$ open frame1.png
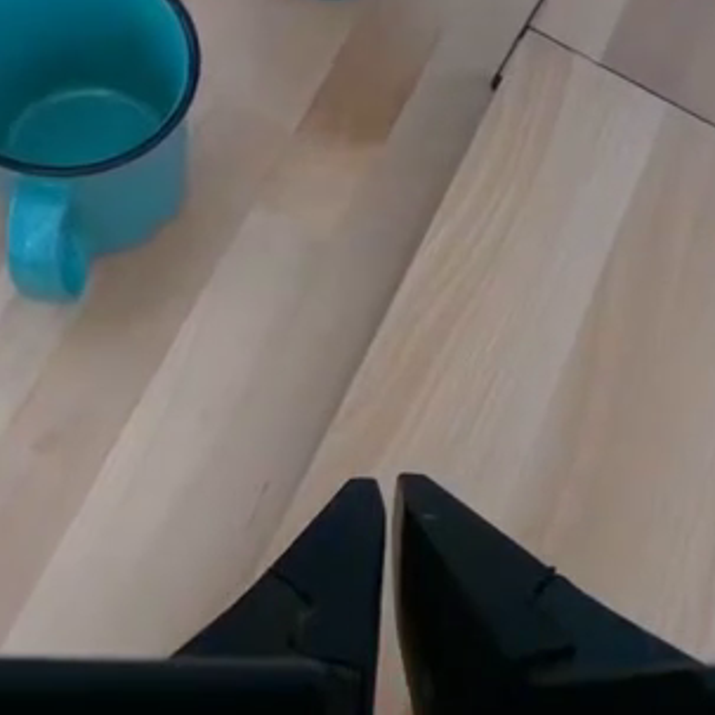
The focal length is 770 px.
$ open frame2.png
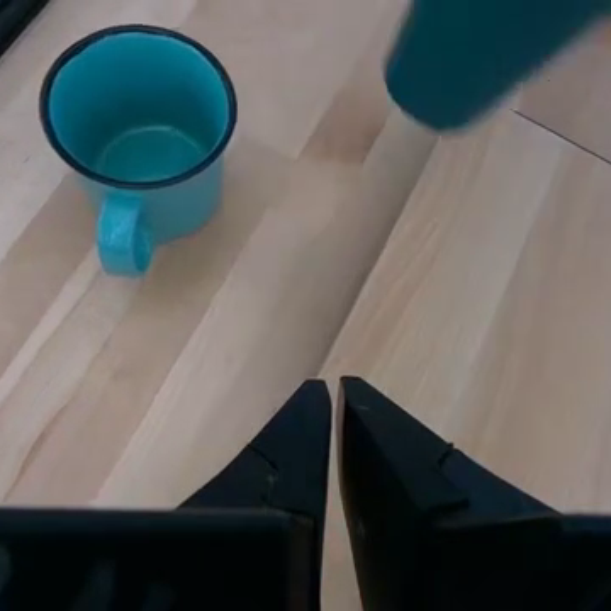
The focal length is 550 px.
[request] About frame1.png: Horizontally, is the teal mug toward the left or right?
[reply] left
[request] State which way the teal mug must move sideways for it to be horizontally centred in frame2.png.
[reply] right
